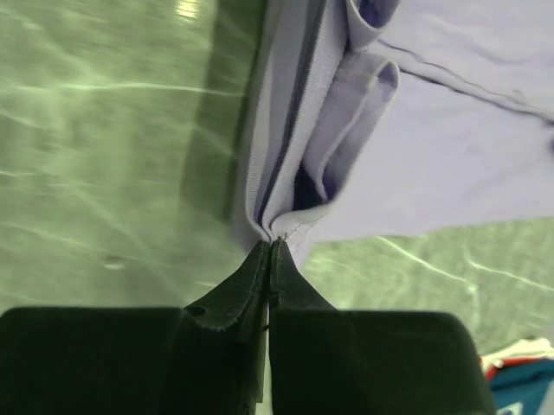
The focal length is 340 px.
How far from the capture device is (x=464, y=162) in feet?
0.910

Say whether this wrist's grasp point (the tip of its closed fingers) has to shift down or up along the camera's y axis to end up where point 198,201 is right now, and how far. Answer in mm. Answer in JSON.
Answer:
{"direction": "up", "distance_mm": 21}

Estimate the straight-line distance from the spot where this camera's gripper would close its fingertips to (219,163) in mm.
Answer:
60

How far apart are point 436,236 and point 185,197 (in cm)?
22.6

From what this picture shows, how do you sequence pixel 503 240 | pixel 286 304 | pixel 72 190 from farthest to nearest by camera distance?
pixel 503 240
pixel 72 190
pixel 286 304

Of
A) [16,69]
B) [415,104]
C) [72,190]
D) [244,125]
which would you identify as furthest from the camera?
[415,104]

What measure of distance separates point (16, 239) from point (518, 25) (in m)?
0.338

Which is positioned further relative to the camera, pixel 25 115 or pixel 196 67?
pixel 196 67

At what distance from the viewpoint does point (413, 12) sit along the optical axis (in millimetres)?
200

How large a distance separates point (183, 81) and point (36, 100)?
6.0 centimetres

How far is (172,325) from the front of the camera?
3.3 centimetres

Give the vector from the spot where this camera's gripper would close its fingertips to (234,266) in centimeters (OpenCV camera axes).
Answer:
(-2.6, 1.9, 6.3)

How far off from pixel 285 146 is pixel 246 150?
0.032m

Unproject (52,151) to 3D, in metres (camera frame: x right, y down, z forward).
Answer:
(-0.099, -0.023, 0.144)

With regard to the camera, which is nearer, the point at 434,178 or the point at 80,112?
the point at 80,112

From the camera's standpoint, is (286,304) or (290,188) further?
(290,188)

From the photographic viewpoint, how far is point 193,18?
150 mm

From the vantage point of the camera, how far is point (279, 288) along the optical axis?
0.091 metres

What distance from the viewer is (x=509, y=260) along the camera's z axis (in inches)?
15.40

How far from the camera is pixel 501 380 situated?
443mm

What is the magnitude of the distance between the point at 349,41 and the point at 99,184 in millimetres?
132

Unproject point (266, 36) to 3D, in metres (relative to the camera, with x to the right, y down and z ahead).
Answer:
(-0.009, -0.083, 0.165)

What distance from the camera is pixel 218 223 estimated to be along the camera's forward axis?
0.641ft

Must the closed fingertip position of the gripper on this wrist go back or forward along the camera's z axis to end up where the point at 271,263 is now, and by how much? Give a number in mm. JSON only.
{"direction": "back", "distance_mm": 33}

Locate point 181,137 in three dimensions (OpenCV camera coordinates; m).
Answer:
(-0.050, -0.033, 0.167)

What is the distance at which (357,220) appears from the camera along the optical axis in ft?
0.815

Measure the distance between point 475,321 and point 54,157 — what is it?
0.455 meters
